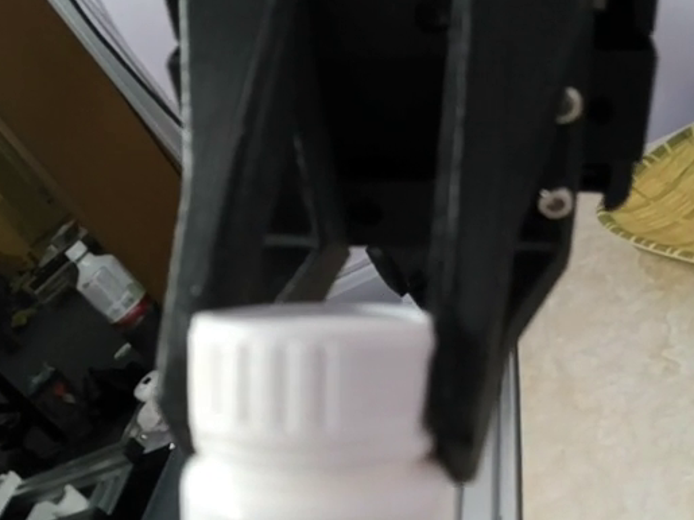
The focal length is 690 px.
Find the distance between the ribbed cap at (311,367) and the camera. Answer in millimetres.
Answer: 68mm
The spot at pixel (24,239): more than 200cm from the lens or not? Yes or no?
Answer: yes
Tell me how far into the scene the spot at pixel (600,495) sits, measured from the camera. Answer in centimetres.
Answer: 41cm
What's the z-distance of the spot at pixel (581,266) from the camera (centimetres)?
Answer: 60cm
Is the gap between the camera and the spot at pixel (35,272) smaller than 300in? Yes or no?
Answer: yes
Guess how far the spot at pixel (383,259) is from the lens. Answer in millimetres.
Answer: 575mm
